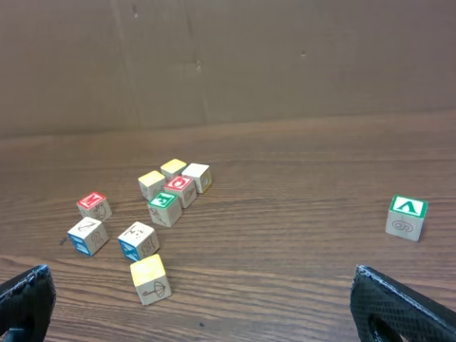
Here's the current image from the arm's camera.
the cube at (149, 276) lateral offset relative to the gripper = left 1.9 inches
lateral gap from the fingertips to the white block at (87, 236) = left 5.1 inches
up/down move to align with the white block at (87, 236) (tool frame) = down 5.7 inches
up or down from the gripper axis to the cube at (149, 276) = down
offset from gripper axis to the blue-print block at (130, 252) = left 3.1 inches; down 6.0 inches
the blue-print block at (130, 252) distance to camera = 13.3 inches
